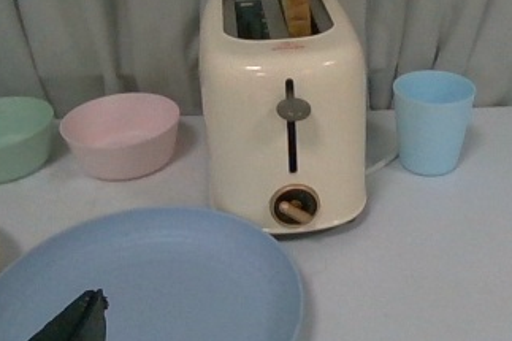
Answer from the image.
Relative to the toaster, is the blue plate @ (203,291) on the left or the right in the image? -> Left
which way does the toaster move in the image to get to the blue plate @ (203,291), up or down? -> Down
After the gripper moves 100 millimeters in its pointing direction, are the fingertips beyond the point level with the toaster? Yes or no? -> No
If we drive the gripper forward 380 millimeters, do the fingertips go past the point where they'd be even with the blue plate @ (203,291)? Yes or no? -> Yes
